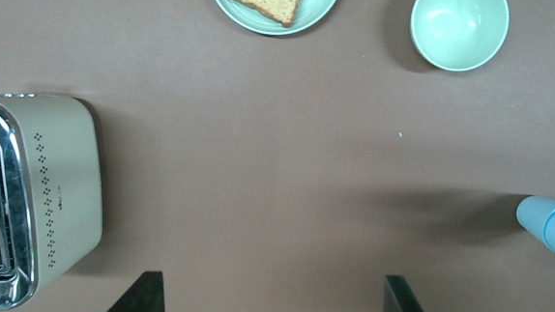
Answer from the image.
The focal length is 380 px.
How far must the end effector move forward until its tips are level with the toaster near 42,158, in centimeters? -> 28.1
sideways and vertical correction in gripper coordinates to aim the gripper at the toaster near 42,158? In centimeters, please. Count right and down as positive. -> -29.4, -3.2
